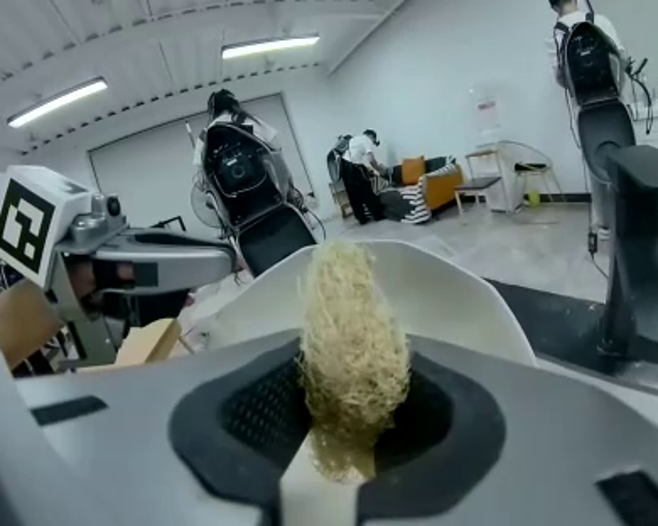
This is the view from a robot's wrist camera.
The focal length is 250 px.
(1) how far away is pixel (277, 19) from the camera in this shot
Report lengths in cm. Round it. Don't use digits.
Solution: one hundred eighty-two centimetres
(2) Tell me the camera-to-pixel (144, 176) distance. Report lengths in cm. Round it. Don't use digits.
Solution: three hundred forty centimetres
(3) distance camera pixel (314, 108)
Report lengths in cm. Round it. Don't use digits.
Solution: four hundred two centimetres
